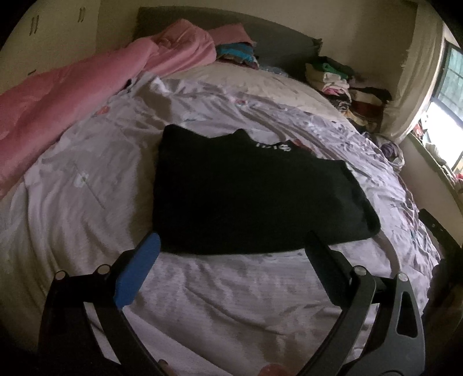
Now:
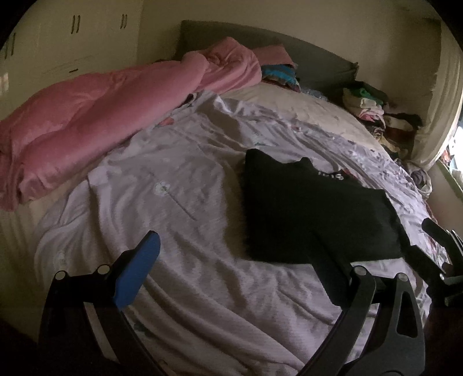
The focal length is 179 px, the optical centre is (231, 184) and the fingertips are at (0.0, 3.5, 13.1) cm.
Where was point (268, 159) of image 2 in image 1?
[187, 133]
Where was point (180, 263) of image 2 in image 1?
[85, 256]
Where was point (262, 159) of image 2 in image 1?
[181, 134]
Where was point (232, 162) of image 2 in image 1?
[151, 142]
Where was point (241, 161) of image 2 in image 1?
[160, 140]
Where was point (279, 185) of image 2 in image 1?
[198, 161]
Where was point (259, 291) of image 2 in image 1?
[161, 288]
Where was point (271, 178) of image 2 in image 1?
[190, 155]
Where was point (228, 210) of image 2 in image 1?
[138, 195]
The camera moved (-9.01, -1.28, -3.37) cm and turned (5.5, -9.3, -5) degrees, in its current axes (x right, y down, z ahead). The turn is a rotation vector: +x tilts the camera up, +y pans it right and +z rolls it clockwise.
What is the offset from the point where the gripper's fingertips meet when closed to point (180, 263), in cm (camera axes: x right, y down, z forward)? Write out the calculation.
Match in image 1: (85, 256)
Lens distortion: too large to triangulate
Depth by eye ≈ 19.5 cm
Right of the camera ≈ -6.2 cm
Down from the camera ≈ 9.7 cm
From the fingertips = (right, down, depth) − fingertips = (-6.2, 9.7, 19.5) − (0.0, 3.5, 13.1) = (-6.2, 6.2, 6.4) cm
Between the fingers? no
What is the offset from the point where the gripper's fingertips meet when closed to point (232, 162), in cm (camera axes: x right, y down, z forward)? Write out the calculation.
Match in image 1: (151, 142)
Lens distortion: too large to triangulate
Depth by eye ≈ 35.3 cm
Right of the camera = (x − centre x) × depth ÷ focal length = (232 − 231) × 35.3 ÷ 179 = 0.2 cm
Down from the camera = (y − centre y) × depth ÷ focal length = (162 − 184) × 35.3 ÷ 179 = -4.3 cm
From the fingertips = (right, down, depth) − fingertips = (0.2, -4.3, 35.3) − (0.0, 3.5, 13.1) = (0.2, -7.8, 22.2) cm
Between the fingers? no
